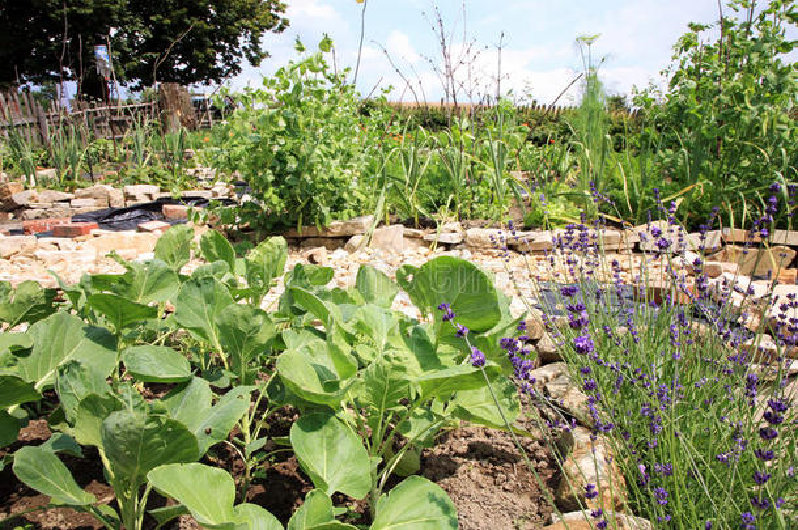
The z-distance from the camera to the surface at [17, 346] is 1.98 m.
The green shrub at [297, 147] has a depth from the camera of 4.05 m.
The surface at [148, 361] lies at roughly 1.90 m from the camera.
In the real scene, the green shrub at [297, 147] and the surface at [394, 376] are separated by 2.49 m, point to point.
The distance of the surface at [17, 346] from the surface at [148, 361] is about 0.41 m.
The surface at [394, 376] sits 1.83 m from the camera.
Along the camera's viewing axis, the surface at [717, 391] is 2.05 m out.
